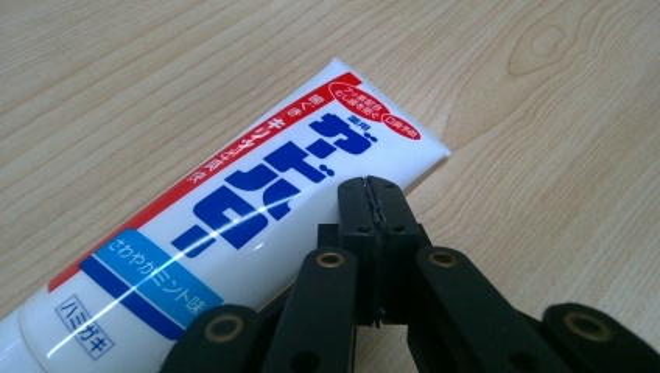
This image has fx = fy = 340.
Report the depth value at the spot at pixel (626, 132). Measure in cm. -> About 14.6 cm.
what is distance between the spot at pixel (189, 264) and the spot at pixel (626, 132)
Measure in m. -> It comes to 0.181 m.
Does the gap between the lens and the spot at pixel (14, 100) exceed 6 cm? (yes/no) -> Yes
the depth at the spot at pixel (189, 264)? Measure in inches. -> Estimated at 3.2 in.
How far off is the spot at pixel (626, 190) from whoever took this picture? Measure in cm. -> The spot at pixel (626, 190) sits about 13.5 cm away.
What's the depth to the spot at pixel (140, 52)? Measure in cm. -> 14.8 cm or so.
